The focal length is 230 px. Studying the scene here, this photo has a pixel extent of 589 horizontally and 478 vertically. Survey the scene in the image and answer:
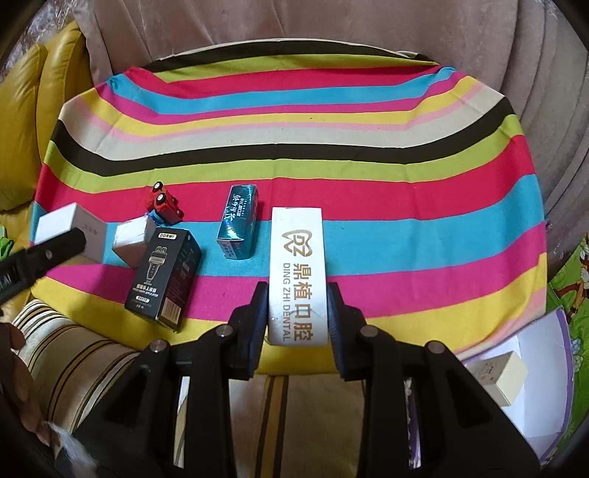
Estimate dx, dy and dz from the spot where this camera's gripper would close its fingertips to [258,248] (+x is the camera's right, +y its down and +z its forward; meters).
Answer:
(-0.039, -0.018, 0.085)

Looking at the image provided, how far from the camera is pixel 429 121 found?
1.105 feet

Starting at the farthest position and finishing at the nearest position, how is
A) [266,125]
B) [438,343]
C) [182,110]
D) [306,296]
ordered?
[182,110] > [266,125] > [306,296] > [438,343]

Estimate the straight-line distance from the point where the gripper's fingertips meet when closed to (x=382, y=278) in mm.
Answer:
101

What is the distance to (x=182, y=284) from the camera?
171 mm

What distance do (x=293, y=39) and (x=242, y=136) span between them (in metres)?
0.315

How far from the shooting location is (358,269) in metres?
0.201

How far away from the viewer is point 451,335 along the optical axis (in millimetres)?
155

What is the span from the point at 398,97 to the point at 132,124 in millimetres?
601

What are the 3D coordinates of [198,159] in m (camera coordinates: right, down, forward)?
(-0.150, -0.105, 0.309)

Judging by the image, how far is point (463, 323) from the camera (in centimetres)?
16.0

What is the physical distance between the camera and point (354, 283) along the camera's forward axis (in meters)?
0.193

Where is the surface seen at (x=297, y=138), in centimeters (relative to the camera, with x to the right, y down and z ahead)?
(-0.1, -14.4, 34.1)

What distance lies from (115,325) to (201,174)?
0.223 meters

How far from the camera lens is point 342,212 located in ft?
0.800

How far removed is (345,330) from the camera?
82 mm

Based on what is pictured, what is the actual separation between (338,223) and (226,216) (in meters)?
0.113

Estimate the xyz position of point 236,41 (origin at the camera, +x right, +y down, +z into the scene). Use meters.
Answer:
(-0.151, -0.464, 0.402)

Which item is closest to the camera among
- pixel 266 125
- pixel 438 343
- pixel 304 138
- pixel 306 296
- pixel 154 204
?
pixel 438 343

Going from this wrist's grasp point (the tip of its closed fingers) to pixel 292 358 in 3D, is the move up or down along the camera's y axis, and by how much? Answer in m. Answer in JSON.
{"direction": "down", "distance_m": 0.063}

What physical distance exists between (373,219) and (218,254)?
16.5cm

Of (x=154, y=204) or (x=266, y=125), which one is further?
(x=266, y=125)

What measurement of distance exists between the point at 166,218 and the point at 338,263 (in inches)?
7.35

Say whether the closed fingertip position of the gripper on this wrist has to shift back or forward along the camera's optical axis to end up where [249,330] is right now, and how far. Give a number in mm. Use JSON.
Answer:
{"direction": "back", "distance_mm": 48}

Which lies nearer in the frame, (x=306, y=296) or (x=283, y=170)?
(x=306, y=296)

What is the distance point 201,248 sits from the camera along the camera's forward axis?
0.214 meters

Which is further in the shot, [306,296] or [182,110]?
[182,110]
